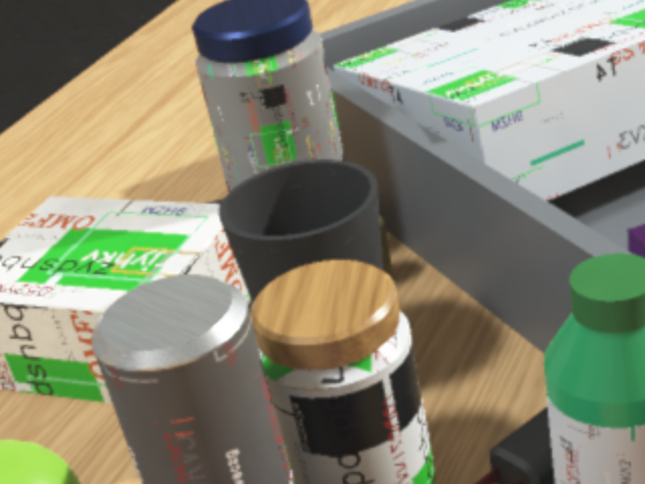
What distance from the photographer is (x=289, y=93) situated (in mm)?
600

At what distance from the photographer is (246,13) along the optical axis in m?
0.609

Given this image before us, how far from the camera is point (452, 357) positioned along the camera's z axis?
1.899ft

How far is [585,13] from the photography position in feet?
2.345

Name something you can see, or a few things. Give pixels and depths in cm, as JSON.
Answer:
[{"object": "bottle", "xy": [623, 416], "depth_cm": 41.0}, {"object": "box", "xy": [69, 285], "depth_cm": 59.0}]
